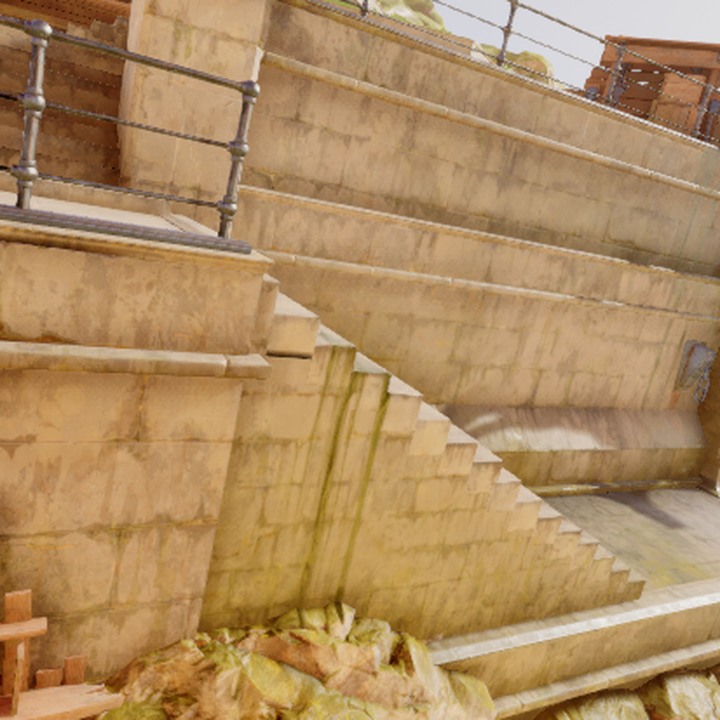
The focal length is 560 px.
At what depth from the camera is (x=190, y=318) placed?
11.0 ft

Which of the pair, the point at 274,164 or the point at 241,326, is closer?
the point at 241,326

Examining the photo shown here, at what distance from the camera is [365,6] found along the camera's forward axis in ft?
20.1

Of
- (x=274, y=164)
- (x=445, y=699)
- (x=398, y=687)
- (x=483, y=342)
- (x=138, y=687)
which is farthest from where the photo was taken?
(x=483, y=342)

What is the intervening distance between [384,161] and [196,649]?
5.53 m

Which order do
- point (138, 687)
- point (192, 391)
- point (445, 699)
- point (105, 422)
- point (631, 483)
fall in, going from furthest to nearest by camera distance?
point (631, 483) → point (445, 699) → point (138, 687) → point (192, 391) → point (105, 422)

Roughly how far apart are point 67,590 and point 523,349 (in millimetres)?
7101

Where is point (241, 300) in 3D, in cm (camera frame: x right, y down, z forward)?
(-77, -39, 349)

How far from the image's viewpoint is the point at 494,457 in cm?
536

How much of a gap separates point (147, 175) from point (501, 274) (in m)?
5.18

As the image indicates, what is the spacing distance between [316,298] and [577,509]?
5.47 m

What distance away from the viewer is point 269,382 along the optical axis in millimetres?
3864

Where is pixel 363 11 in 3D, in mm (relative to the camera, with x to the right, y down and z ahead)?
(36, -4061, 6144)

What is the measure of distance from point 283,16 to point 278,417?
14.7 feet

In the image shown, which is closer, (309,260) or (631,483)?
(309,260)

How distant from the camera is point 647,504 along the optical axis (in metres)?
10.2

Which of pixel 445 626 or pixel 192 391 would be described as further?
pixel 445 626

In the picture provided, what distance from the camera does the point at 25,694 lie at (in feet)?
11.9

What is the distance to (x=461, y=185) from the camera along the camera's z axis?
7.58 m

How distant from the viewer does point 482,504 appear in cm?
540

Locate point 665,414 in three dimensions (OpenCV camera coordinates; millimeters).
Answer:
(5515, 905, 11256)

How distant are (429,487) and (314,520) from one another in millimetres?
1079

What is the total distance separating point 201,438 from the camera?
3682mm
